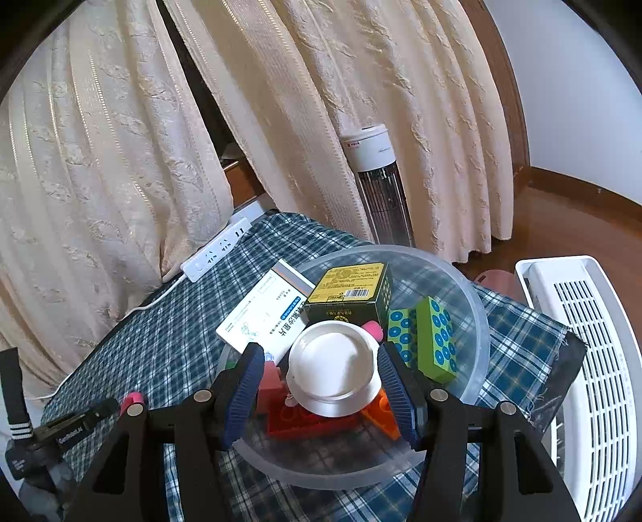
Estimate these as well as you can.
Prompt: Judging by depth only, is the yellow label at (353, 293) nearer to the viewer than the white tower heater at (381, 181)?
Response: yep

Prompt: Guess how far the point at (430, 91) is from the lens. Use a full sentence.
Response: The z-distance from the camera to the point at (430, 91) is 62.8 centimeters.

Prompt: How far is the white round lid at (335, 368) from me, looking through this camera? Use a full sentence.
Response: The depth of the white round lid at (335, 368) is 14.4 centimeters.

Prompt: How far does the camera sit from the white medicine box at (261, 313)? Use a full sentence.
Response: The range from the camera to the white medicine box at (261, 313) is 22.5 centimeters.

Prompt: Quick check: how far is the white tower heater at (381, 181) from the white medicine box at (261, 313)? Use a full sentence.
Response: The distance from the white tower heater at (381, 181) to the white medicine box at (261, 313) is 48.9 centimeters.

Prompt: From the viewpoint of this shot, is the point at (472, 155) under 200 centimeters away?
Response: yep

